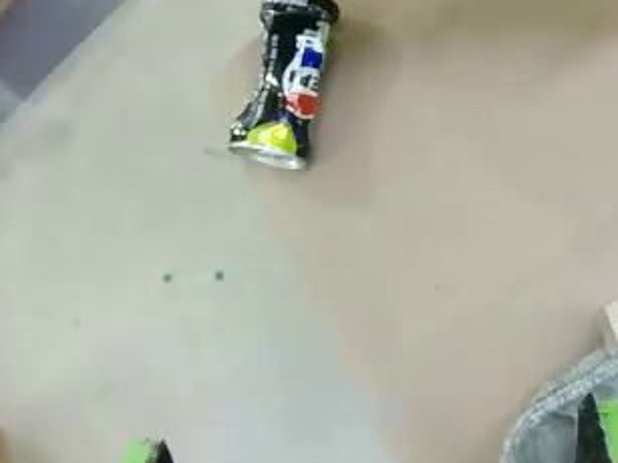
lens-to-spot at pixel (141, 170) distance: 1.73 m
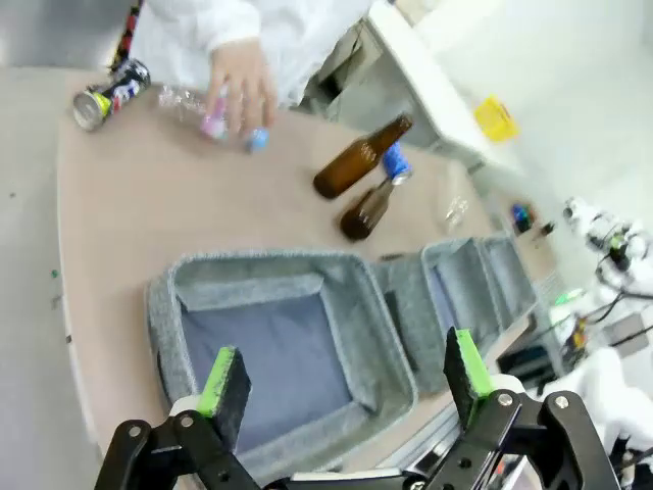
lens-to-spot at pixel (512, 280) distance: 1.02 m
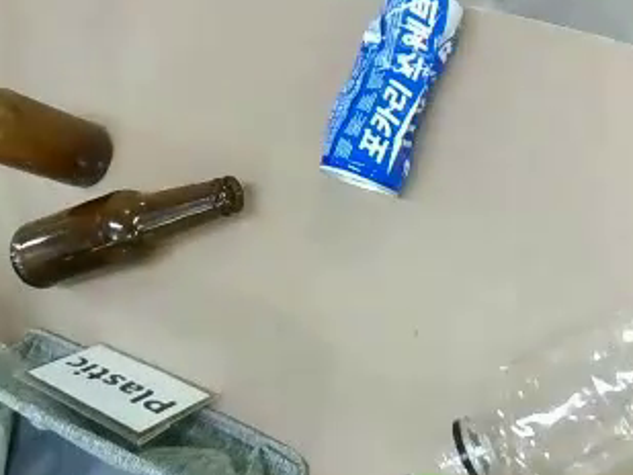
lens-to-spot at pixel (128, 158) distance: 0.56 m
